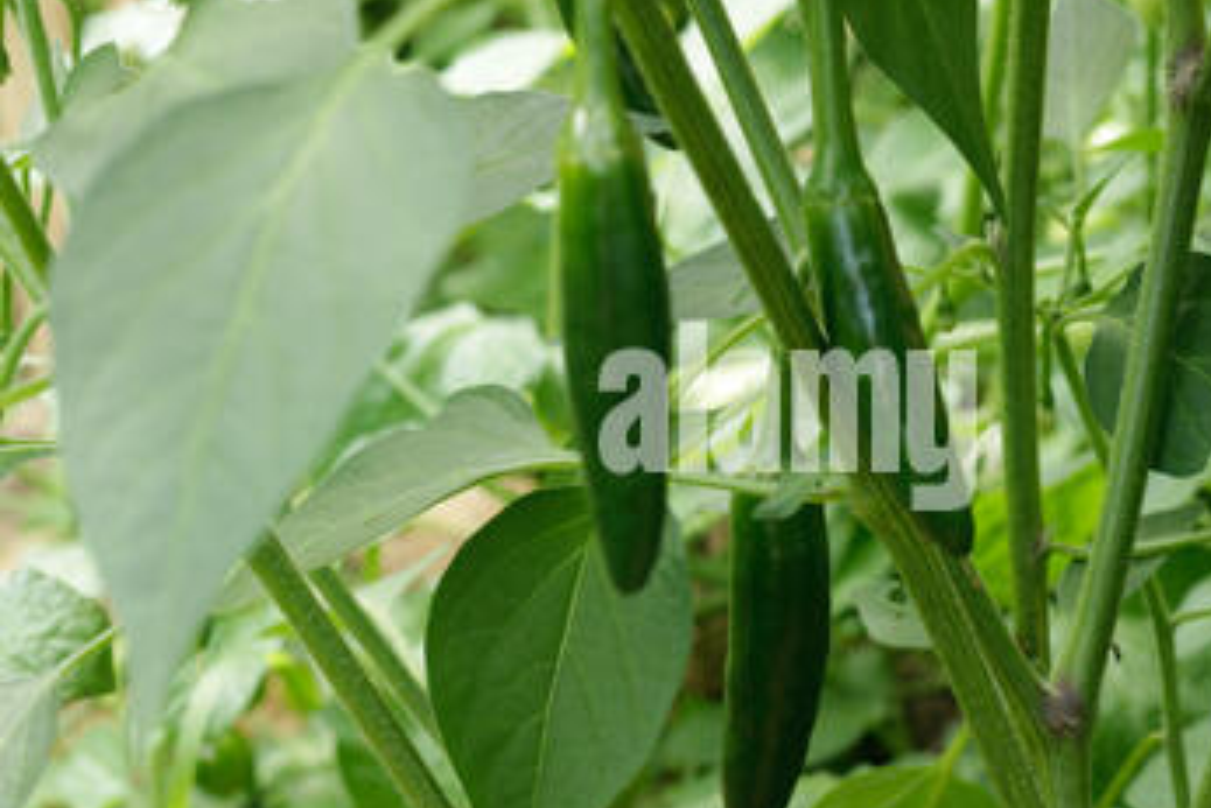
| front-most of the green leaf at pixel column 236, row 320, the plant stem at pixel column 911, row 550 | the green leaf |
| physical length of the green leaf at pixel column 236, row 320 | 8.3 centimeters |
